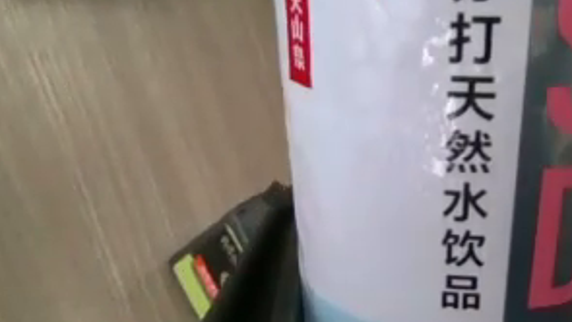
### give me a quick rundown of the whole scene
A close-up of a drink bottle with a mostly white label and vertical black Chinese text takes up the right side. Behind it is a light brown, wood-look surface. A dark item with green and red patches is partly visible near the bottom, left of the bottle.

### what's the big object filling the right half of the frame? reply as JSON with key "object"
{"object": "drink bottle"}

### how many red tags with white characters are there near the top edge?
There is one red tag with white characters near the top edge.

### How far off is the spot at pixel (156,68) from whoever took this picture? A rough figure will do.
17 inches

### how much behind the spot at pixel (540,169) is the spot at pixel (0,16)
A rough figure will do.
13 inches

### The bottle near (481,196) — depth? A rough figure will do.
3 inches

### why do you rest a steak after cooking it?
Resting lets the juices settle back into the meat so less runs out when you cut it.

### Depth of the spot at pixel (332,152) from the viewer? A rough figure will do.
3 inches

